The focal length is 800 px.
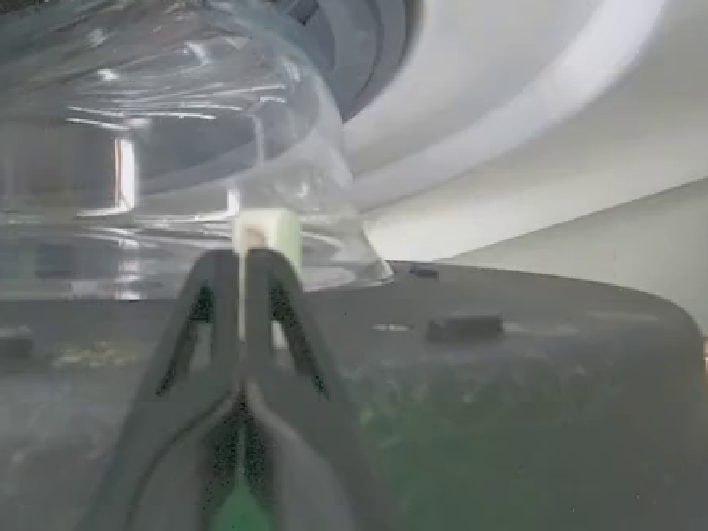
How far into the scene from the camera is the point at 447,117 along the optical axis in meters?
0.38

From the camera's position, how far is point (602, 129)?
385 mm

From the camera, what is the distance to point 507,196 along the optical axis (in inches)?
19.66

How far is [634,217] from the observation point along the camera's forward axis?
62.3cm

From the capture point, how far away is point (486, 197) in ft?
1.65

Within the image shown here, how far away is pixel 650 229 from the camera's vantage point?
615 millimetres

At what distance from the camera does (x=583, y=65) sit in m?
0.32

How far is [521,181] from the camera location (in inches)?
18.31
